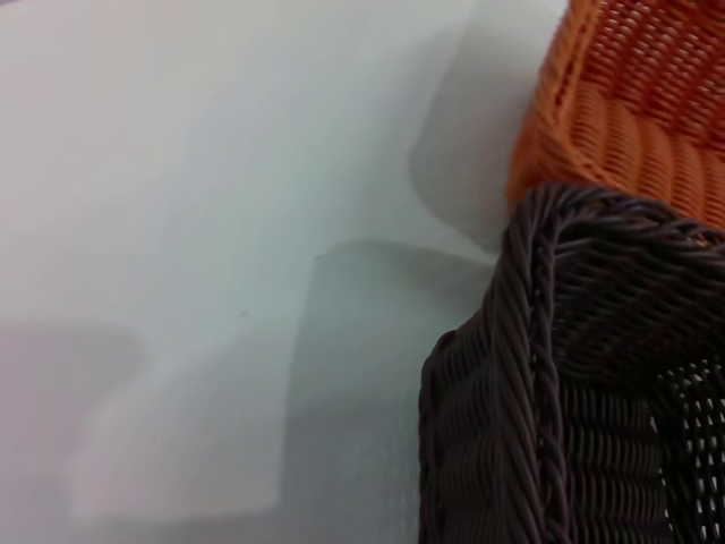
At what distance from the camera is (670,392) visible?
0.357 metres

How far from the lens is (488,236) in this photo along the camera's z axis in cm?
41.0
